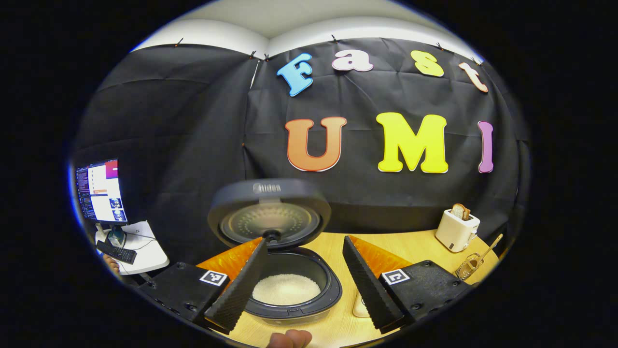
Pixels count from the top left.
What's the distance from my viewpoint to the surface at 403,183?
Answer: 568 mm
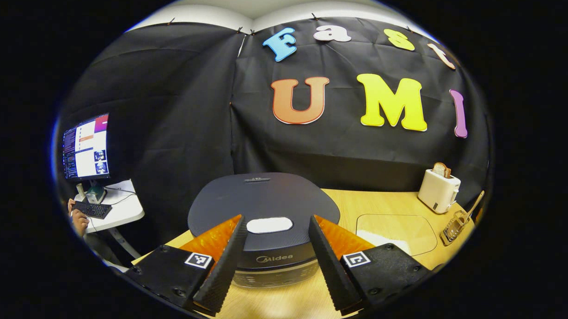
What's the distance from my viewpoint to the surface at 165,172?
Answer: 618 mm
